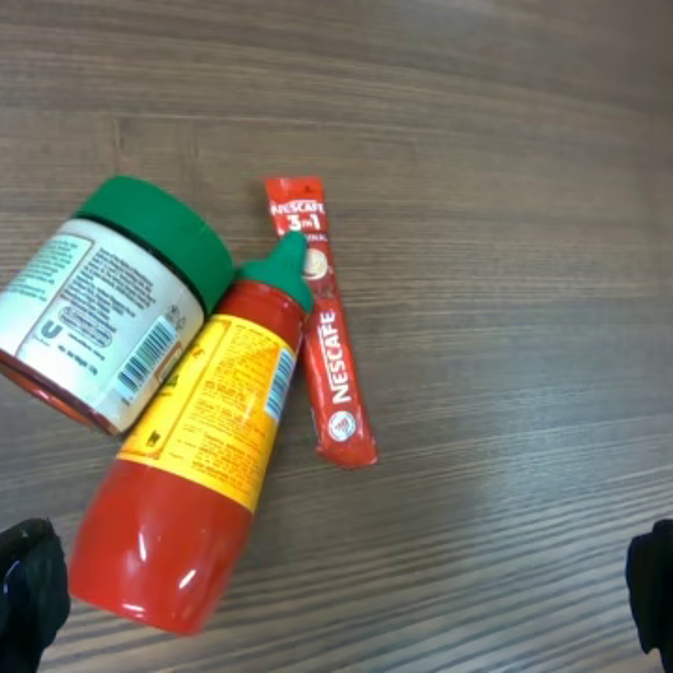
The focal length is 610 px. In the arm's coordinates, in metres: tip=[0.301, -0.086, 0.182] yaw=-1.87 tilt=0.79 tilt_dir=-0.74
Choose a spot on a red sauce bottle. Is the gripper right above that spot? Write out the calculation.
Red sauce bottle: pixel (161, 539)
Where the gripper would land: (198, 514)
Error right in the image ~ -0.012 m
Error up in the image ~ -0.008 m
Image right, in the arm's axes = (cos(yaw), sin(yaw)) = (cos(-1.87), sin(-1.87)) = (-0.295, -0.956)
Image up, in the arm's axes = (-sin(yaw), cos(yaw)) = (0.956, -0.295)
Move = error right * image right + error up * image up = -0.012 * (-0.295, -0.956) + (-0.008) * (0.956, -0.295) = (-0.004, 0.014) m
New position = tip + move = (0.301, -0.086) + (-0.004, 0.014) = (0.297, -0.072) m
Distance to move = sqrt((-0.004)**2 + 0.014**2) = 0.015 m
Lined up (within 0.02 m)? 0.015 < 0.02, so yes
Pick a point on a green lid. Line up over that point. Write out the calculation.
Green lid: pixel (128, 202)
Where the gripper would land: (198, 514)
Error right in the image ~ -0.036 m
Error up in the image ~ 0.112 m
Image right, in the arm's axes = (cos(yaw), sin(yaw)) = (cos(-1.87), sin(-1.87)) = (-0.295, -0.956)
Image up, in the arm's axes = (-sin(yaw), cos(yaw)) = (0.956, -0.295)
Move = error right * image right + error up * image up = -0.036 * (-0.295, -0.956) + 0.112 * (0.956, -0.295) = (0.118, 0.001) m
New position = tip + move = (0.301, -0.086) + (0.118, 0.001) = (0.419, -0.085) m
Distance to move = sqrt(0.118**2 + 0.001**2) = 0.118 m
Lined up before the move (within 0.02 m)? 0.118 >= 0.02, so no
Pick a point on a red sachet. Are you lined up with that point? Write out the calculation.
Red sachet: pixel (294, 193)
Where the gripper would land: (198, 514)
Error right in the image ~ 0.046 m
Error up in the image ~ 0.159 m
Image right, in the arm's axes = (cos(yaw), sin(yaw)) = (cos(-1.87), sin(-1.87)) = (-0.295, -0.956)
Image up, in the arm's axes = (-sin(yaw), cos(yaw)) = (0.956, -0.295)
Move = error right * image right + error up * image up = 0.046 * (-0.295, -0.956) + 0.159 * (0.956, -0.295) = (0.138, -0.091) m
New position = tip + move = (0.301, -0.086) + (0.138, -0.091) = (0.439, -0.177) m
Distance to move = sqrt(0.138**2 + (-0.091)**2) = 0.165 m
Lined up (within 0.02 m)? 0.165 >= 0.02, so no
